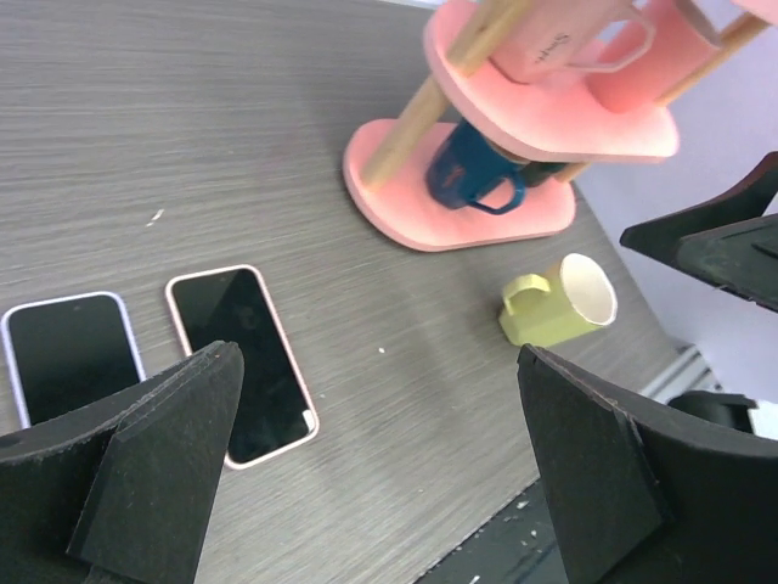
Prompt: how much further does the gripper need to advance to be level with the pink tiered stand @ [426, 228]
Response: The remaining forward travel before the fingers are even with the pink tiered stand is 32.1 cm.

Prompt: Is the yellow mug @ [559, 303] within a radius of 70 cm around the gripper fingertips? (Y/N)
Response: Y.

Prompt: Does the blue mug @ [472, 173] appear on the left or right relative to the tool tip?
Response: From the hand's current position, the blue mug @ [472, 173] is to the right.

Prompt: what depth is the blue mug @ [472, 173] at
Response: Along the camera's viewing axis, the blue mug @ [472, 173] is 50.5 cm out.

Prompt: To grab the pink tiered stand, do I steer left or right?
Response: Compared with the jaws, the pink tiered stand is off to the right.

